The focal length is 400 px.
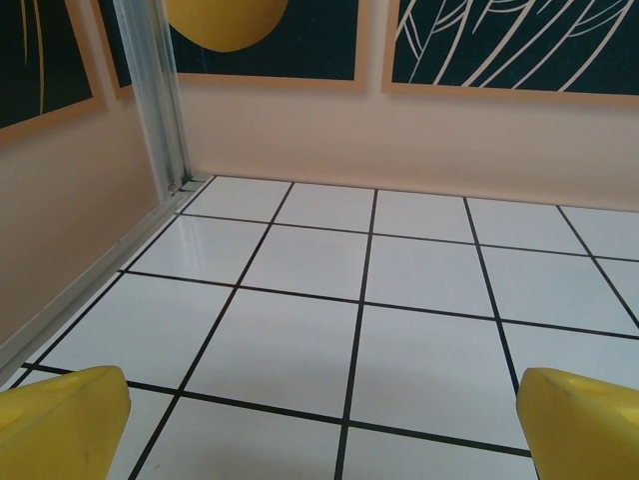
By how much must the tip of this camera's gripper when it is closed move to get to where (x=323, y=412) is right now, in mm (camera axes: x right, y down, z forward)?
(2, 63, 130)

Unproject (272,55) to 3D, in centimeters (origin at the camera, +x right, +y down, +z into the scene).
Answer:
(-5.2, -21.3, 44.9)

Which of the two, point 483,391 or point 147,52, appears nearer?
point 483,391

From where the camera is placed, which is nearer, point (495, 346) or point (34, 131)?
point (495, 346)

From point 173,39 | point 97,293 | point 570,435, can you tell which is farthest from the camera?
point 173,39

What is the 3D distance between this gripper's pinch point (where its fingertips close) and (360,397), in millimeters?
152

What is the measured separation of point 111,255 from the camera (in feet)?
1.165

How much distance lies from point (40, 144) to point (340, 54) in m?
0.308

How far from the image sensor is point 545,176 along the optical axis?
0.458m

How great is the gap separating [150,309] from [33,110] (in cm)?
20.3

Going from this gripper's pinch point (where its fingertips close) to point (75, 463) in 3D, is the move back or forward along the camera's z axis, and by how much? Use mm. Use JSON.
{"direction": "back", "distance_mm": 17}

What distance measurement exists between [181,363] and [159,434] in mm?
48

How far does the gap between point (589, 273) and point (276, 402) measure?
11.17 inches

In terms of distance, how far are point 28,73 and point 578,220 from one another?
1.743 ft

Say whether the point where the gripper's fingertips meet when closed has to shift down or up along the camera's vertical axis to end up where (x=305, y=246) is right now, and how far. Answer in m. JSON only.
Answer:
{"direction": "up", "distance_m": 0.030}

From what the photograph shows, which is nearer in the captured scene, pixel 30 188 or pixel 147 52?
pixel 30 188

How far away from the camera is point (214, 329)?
279mm

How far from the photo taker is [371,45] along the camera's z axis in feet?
1.391

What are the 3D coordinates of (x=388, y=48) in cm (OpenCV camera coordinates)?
(7.7, -20.8, 42.3)

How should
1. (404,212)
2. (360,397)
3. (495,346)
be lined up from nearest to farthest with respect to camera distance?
(360,397)
(495,346)
(404,212)

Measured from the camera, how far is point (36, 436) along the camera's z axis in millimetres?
66

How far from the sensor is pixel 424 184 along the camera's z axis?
19.34 inches

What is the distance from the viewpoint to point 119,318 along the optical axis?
285mm

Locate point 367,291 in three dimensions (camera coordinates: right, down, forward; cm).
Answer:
(4.0, 3.9, 31.3)

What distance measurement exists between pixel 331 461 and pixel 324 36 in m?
0.406

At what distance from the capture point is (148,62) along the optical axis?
0.449 m

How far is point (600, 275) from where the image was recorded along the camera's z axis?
0.332m
